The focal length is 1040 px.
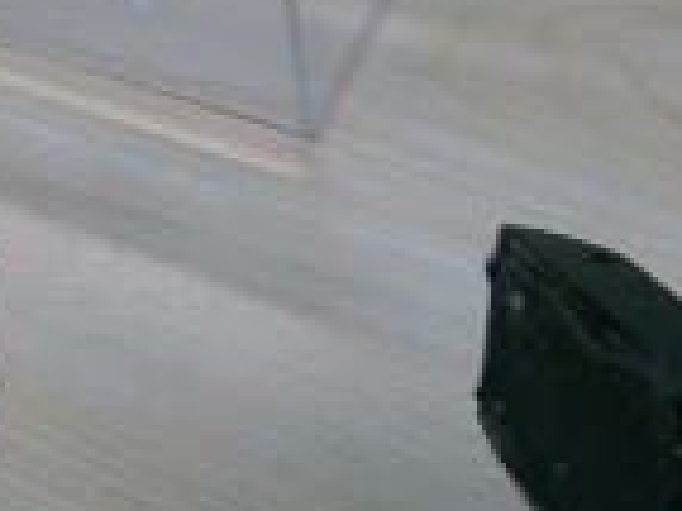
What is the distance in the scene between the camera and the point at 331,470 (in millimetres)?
160

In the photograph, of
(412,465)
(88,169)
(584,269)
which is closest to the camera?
(584,269)

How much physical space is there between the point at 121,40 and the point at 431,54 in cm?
5.8

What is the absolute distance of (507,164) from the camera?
0.610 feet

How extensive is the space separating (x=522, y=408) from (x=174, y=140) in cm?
10.9

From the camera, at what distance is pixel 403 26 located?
20.2cm

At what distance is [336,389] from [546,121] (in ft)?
0.203

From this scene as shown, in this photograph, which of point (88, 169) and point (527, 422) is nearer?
point (527, 422)

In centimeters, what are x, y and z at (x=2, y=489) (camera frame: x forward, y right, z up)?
(15.9, -5.4, -3.7)

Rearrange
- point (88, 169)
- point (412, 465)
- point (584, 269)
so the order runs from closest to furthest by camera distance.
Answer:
point (584, 269), point (412, 465), point (88, 169)

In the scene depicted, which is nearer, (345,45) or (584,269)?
(584,269)

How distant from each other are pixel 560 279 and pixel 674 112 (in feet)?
0.346

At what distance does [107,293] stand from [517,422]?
94mm

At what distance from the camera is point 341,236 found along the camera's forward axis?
0.180 m

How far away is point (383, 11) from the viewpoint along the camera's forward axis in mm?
203

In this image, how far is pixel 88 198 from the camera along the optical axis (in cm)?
18.5

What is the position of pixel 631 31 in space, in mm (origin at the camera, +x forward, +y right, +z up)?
(199, 51, 41)

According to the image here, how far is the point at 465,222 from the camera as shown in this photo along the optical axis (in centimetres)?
18.1

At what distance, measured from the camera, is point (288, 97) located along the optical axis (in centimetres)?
17.9

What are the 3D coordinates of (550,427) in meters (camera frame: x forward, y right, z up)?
(0.094, 0.017, -0.015)

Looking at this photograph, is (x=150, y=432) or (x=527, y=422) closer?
(x=527, y=422)

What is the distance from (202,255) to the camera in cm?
17.9
